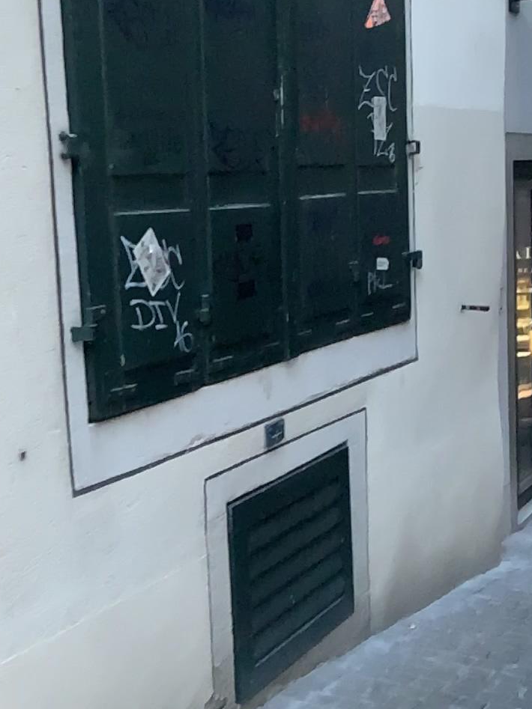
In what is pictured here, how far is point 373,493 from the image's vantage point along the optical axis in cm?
444

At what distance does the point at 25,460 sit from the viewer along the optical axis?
267 centimetres

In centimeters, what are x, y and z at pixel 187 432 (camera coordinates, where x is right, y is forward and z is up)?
(-21, 328, -21)

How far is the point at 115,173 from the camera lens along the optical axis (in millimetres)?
2932

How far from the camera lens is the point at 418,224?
4714 millimetres

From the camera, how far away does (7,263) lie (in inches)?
103

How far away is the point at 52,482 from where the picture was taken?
109 inches

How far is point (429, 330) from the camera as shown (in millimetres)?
4853

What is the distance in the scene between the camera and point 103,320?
292 cm

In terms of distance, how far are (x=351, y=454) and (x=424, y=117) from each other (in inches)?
55.7

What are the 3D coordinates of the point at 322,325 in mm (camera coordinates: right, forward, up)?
(187, 3993, 96)

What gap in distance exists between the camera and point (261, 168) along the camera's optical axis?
357cm

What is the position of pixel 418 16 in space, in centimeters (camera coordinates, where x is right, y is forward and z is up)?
(58, 469, 130)
